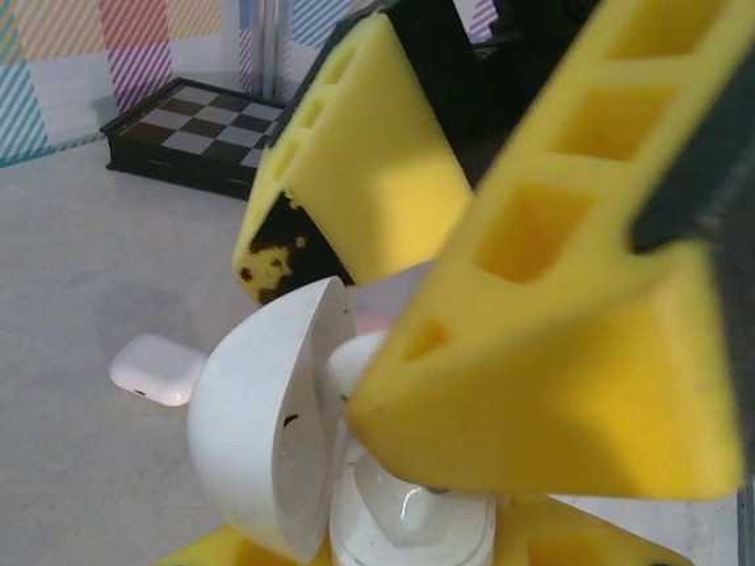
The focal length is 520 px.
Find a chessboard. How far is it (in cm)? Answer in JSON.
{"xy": [197, 134], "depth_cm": 53.9}
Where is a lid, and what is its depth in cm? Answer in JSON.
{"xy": [267, 432], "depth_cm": 5.2}
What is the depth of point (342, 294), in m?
0.09
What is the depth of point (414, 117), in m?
0.11
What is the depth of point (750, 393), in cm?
4.2
